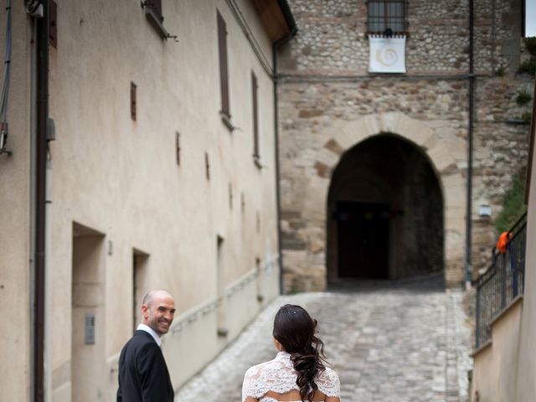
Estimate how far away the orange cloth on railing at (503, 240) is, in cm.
905.5
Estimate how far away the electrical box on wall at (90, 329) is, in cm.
821.9
